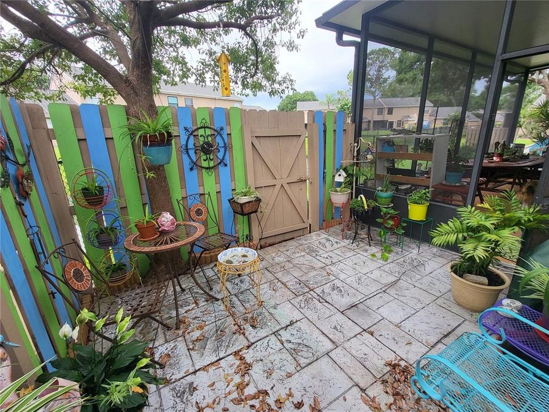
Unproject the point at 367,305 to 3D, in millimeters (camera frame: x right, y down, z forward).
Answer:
(915, 976, 2355)

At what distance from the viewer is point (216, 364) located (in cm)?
180

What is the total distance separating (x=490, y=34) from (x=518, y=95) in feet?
8.51

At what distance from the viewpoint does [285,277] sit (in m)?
2.88

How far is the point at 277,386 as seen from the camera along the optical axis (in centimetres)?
162

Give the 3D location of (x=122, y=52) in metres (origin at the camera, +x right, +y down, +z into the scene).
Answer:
(-2.12, -2.14, 3.33)

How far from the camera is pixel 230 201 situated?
3.20 meters

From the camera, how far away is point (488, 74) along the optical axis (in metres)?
3.69

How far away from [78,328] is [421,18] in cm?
550

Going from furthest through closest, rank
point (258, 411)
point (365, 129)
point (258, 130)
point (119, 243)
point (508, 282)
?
point (365, 129) > point (258, 130) > point (119, 243) > point (508, 282) > point (258, 411)

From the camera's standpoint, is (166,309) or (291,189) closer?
(166,309)

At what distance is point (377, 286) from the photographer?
2.64 metres

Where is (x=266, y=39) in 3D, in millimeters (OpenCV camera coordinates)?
(-139, -3006, 4316)

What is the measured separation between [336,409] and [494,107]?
3.41 meters

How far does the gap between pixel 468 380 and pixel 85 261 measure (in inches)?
131

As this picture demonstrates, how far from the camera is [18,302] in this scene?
136 cm

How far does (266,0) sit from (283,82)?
7.64 feet

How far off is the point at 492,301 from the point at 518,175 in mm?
3648

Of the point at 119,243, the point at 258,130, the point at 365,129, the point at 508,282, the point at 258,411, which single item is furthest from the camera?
the point at 365,129

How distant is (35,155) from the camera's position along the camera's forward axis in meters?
2.07

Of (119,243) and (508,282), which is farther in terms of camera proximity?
(119,243)

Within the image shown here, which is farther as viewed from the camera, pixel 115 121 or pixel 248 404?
pixel 115 121

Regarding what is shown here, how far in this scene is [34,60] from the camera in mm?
3393
